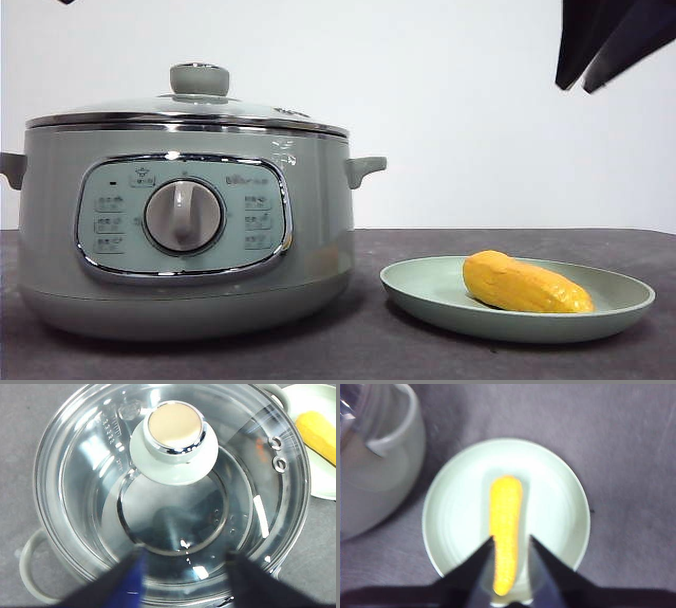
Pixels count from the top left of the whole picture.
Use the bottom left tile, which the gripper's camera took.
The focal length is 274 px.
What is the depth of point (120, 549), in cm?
30.4
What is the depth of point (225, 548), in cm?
30.9
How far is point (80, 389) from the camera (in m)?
0.27
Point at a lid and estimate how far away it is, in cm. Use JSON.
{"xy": [259, 473], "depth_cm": 29.6}
